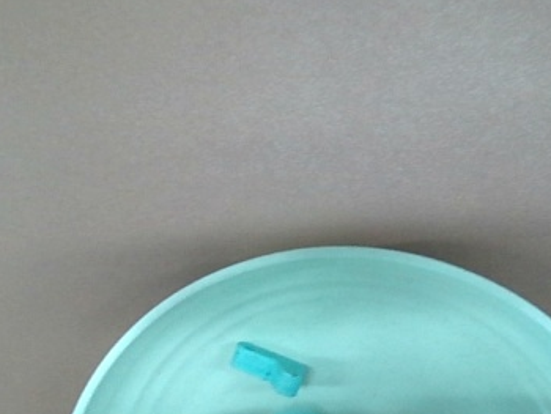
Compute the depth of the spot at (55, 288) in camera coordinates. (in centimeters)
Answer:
Around 22.1 cm
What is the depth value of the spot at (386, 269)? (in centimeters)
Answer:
Around 18.2 cm
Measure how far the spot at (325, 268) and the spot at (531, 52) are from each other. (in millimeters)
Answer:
Around 95 mm
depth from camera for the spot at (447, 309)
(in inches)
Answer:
Around 7.4 in
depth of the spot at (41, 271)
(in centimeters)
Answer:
Around 22.2 cm
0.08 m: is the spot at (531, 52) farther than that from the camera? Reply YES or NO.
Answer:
YES
